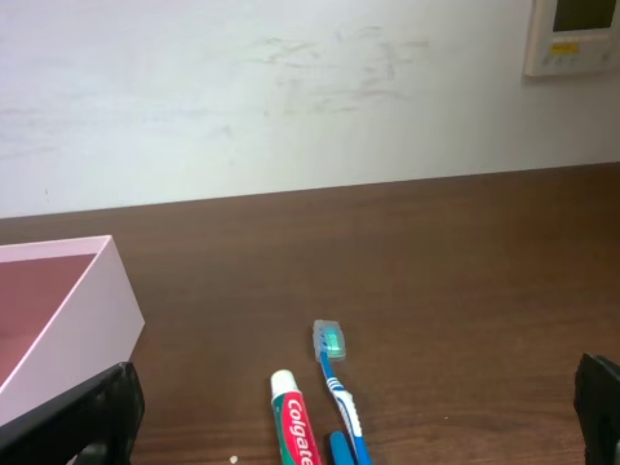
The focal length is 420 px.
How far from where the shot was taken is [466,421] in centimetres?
27.0

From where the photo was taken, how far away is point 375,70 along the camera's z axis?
54.5 centimetres

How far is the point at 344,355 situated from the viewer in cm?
32.4

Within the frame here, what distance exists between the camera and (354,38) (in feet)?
1.73

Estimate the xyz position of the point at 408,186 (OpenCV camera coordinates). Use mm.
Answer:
(145, -67, 605)

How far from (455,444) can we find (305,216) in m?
0.35

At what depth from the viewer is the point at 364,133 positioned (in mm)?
586

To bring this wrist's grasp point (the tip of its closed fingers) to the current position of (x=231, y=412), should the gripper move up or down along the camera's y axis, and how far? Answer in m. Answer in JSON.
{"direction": "down", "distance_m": 0.092}

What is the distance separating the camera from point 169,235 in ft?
1.77

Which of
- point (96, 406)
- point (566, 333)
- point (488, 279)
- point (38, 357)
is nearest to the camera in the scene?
point (96, 406)

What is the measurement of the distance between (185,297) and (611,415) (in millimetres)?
391

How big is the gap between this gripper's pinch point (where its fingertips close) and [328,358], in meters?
0.23

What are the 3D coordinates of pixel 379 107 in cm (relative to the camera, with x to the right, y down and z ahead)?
(9.6, -17.1, 56.9)

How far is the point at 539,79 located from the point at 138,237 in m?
0.57

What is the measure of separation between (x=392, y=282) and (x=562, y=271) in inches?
6.67

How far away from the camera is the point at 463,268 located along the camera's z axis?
41.8 centimetres

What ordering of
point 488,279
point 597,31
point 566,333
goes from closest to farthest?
point 566,333
point 488,279
point 597,31

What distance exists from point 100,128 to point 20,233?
0.580ft

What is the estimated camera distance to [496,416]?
27.0 centimetres

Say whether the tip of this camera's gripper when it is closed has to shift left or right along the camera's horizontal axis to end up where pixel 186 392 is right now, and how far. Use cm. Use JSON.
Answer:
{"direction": "left", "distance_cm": 9.8}

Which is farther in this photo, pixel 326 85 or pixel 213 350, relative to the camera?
pixel 326 85

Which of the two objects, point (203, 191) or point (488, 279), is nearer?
point (488, 279)

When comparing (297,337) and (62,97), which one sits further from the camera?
(62,97)

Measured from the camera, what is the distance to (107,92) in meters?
0.55

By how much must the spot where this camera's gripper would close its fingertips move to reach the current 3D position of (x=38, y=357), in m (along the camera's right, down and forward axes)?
(-0.155, 0.034, 0.145)

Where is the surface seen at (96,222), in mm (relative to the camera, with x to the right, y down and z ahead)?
(-291, -13, 595)

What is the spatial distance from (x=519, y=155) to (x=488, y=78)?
0.13 m
